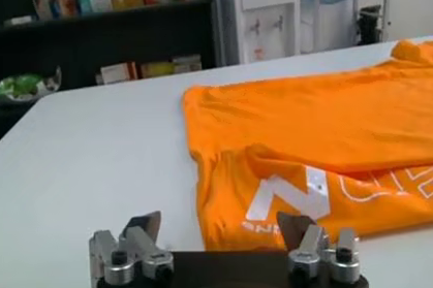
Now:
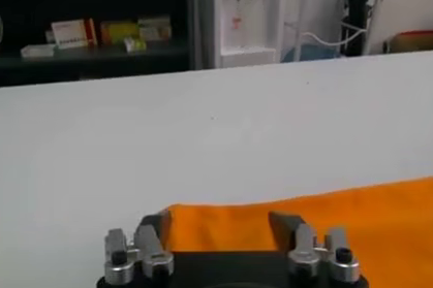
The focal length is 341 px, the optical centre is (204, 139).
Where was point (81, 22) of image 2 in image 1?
[124, 65]
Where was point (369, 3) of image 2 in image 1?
[378, 27]
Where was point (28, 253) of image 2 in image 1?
[136, 146]
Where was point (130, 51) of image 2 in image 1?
hidden
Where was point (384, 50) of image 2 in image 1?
hidden
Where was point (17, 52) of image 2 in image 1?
hidden
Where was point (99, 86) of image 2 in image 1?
[159, 80]
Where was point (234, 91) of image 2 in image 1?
[253, 73]
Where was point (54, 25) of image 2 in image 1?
[102, 69]
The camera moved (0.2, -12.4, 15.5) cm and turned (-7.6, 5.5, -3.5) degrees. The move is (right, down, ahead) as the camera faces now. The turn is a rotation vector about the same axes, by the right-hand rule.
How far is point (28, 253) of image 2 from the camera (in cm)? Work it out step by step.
Same point in image 1: (136, 146)
Lens distortion: small
With the camera's turn undone = (136, 146) rotated by (7.6, -5.5, 3.5) degrees = (102, 95)
Disparity in y = 95 − 253 = -158 px
Pixels from centre = 95 − 139 = -44 px
Depth = (focal length × move down − pixels from centre × move ahead) ÷ disparity = (341 × (-12.4) − (-44) × 15.5) ÷ (-158) = (-4228.4 − (-682)) ÷ (-158) = -3546.4 ÷ (-158) = 22.4 cm
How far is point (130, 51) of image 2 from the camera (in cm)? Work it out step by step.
Same point in image 1: hidden, so can't triangulate
Depth by eye ≈ 144.1 cm
